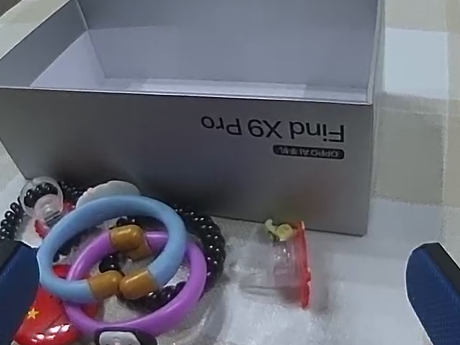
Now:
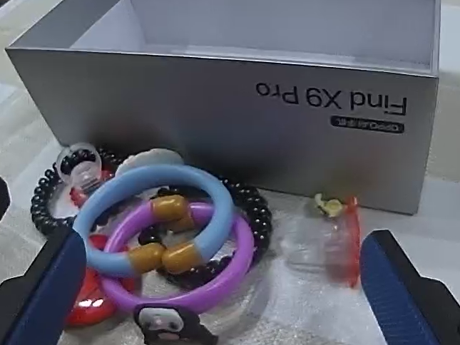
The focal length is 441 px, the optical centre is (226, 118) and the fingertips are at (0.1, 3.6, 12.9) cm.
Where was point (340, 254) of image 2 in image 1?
[290, 276]
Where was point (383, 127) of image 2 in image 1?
[323, 154]
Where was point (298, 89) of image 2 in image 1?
[240, 121]
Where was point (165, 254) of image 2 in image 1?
[122, 281]
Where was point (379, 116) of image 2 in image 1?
[319, 143]
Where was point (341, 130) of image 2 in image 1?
[284, 158]
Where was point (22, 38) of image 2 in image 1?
out of view
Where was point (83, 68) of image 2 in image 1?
[44, 105]
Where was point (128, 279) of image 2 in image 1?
[89, 305]
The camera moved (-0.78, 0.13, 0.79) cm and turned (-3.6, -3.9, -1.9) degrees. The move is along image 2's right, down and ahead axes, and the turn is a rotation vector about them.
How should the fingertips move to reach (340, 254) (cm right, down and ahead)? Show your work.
Same point in image 1: (290, 276)
Lens distortion: too large to triangulate
Depth by eye ≈ 13.5 cm
Right of the camera ≈ 3.7 cm
Down from the camera ≈ 4.4 cm
From the fingertips = (right, down, depth) − fingertips = (3.7, 4.4, 13.5) − (0.1, 3.6, 12.9) = (3.6, 0.8, 0.6) cm
Between the fingers? maybe
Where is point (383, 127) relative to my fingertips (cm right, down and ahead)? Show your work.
Same point in image 1: (323, 154)
Lens distortion: too large to triangulate
Depth by eye ≈ 12.9 cm
Right of the camera ≈ 4.8 cm
Down from the camera ≈ 0.3 cm
From the fingertips = (right, down, depth) − fingertips = (4.8, 0.3, 12.9) − (0.1, 3.6, 12.9) = (4.7, -3.3, 0.0) cm
Between the fingers? no
